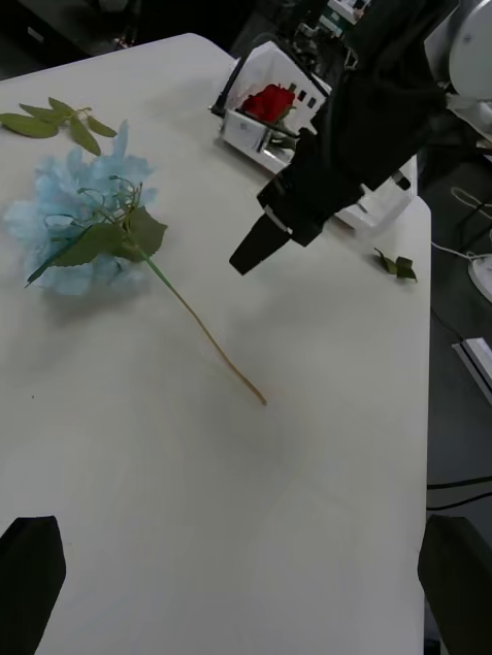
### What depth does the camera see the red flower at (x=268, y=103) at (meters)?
0.744

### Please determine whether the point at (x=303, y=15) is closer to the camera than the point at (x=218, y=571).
No

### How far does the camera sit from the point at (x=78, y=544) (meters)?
0.286

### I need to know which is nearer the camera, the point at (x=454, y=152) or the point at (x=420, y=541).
point at (x=420, y=541)

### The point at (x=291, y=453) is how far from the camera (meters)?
0.413

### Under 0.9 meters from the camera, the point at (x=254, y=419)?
Yes

